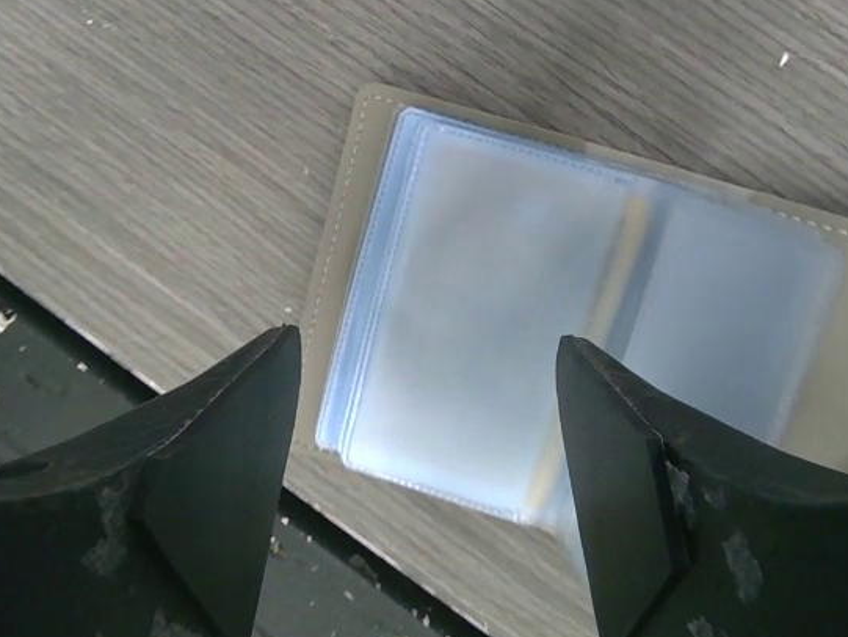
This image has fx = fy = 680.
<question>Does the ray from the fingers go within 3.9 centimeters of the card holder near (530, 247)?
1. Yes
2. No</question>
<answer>1</answer>
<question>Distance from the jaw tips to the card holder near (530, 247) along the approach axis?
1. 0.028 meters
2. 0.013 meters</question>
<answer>1</answer>
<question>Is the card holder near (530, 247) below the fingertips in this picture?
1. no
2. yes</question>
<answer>1</answer>
